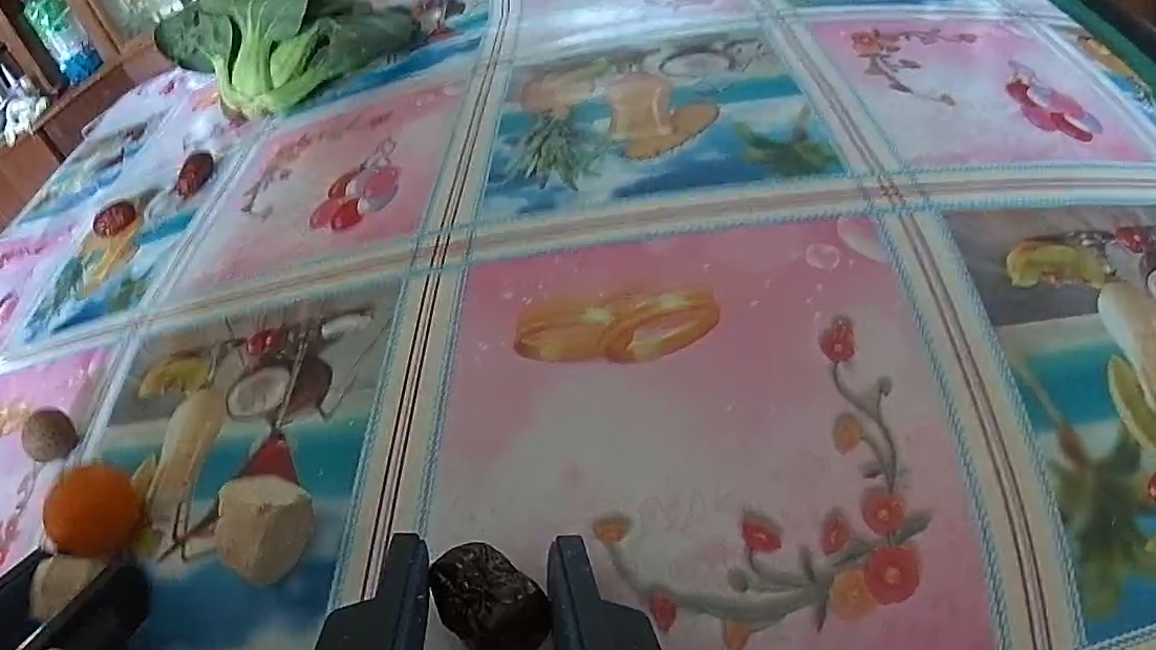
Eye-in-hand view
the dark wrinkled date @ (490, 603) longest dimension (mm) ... 26
